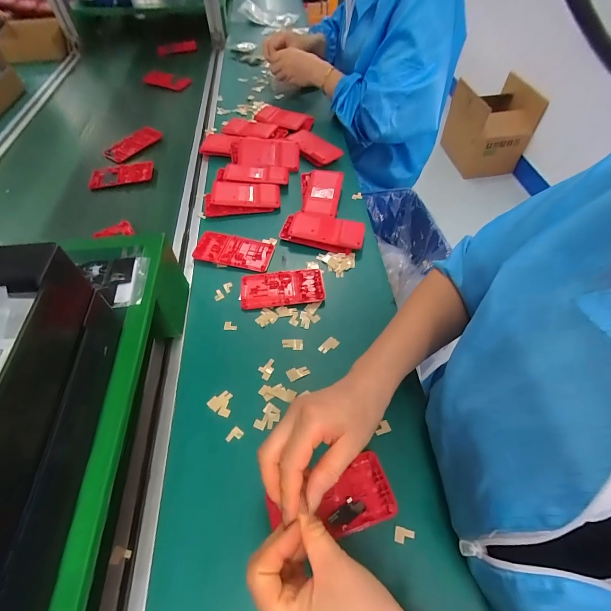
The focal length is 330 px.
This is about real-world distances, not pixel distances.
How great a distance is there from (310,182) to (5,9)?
141.9 cm

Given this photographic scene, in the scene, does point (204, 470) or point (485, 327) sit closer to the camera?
point (485, 327)

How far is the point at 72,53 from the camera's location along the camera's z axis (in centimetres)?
100.5

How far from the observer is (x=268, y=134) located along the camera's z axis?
0.710 m

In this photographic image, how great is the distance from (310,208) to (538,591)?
0.519 meters

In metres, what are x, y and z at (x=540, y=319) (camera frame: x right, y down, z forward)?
(0.166, 0.010, 0.230)

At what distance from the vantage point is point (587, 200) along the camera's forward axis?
214 millimetres

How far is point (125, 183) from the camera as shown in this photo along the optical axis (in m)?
0.630

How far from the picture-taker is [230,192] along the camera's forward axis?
1.904 ft

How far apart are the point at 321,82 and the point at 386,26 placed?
166 mm

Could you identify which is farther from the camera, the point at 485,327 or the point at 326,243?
the point at 326,243

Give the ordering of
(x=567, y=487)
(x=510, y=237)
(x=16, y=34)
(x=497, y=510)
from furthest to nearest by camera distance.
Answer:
(x=16, y=34), (x=510, y=237), (x=497, y=510), (x=567, y=487)

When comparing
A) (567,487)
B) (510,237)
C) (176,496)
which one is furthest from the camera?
(176,496)

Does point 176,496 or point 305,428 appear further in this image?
point 176,496

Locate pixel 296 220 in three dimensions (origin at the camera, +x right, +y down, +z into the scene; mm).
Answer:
(-15, -142, 542)

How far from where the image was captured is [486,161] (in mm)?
1637

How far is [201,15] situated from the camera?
1028 millimetres

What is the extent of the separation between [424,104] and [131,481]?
836 mm

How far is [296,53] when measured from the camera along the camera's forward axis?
73.5cm

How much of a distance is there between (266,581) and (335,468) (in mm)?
80

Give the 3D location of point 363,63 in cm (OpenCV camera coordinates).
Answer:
(12.7, -52.9, 71.2)

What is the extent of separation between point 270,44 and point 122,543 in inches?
40.90

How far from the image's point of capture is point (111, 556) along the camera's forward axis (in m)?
0.304
